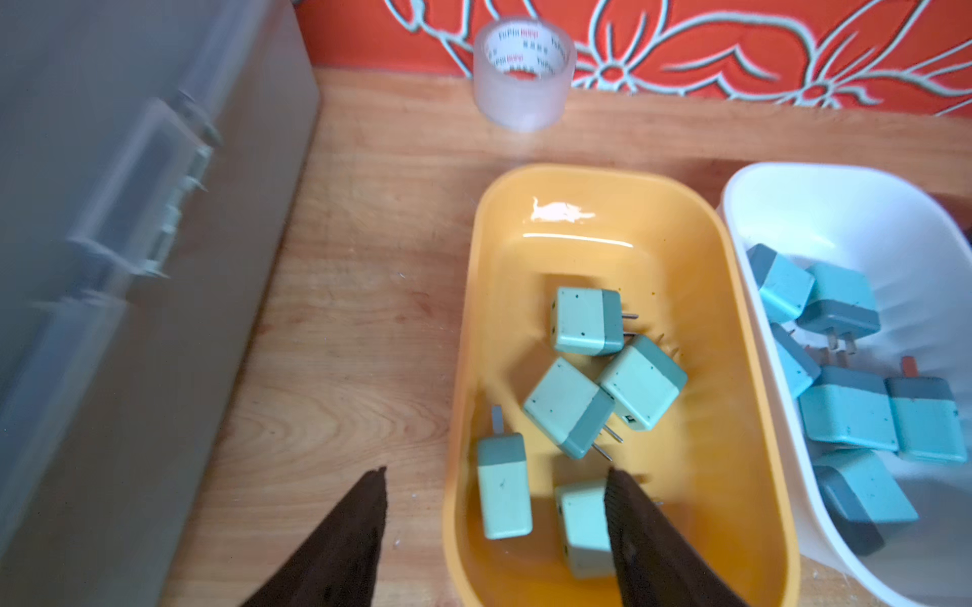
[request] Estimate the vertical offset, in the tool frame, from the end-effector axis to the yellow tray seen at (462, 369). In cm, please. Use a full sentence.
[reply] It's 2.6 centimeters down.
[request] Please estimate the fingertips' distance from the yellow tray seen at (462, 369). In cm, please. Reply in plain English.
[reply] Distance from the fingertips to the yellow tray seen at (462, 369): 8.7 centimeters.
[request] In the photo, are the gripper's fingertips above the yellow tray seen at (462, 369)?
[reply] No.
